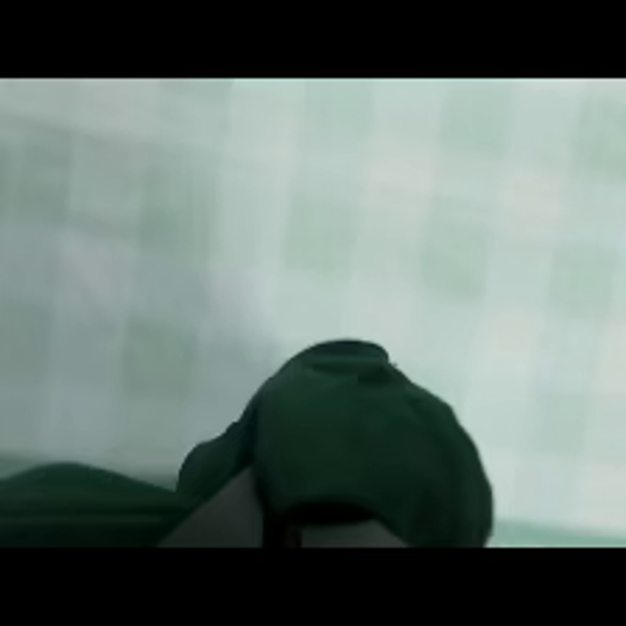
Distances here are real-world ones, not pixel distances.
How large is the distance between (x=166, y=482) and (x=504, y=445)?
208 millimetres

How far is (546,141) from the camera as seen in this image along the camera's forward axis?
1.267 ft

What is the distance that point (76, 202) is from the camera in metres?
0.358

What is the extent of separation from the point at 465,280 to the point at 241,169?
0.149 m

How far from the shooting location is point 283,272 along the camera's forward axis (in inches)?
14.76

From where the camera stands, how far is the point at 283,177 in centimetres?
36.9

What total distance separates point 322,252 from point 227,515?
0.252m

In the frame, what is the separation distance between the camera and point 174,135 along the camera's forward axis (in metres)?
0.363

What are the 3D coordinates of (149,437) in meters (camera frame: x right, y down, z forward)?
(-0.071, 0.052, 0.372)

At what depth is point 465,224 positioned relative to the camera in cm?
38.3

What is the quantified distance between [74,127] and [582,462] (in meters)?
0.366

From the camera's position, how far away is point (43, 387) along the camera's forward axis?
14.31 inches

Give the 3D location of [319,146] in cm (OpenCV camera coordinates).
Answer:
(2.8, -11.7, 37.3)

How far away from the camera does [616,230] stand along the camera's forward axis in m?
0.393

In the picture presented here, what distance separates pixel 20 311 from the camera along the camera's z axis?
14.13 inches

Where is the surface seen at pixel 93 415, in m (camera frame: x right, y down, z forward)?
(-0.102, 0.038, 0.368)

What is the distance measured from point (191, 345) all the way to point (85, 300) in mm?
65

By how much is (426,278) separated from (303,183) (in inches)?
3.65
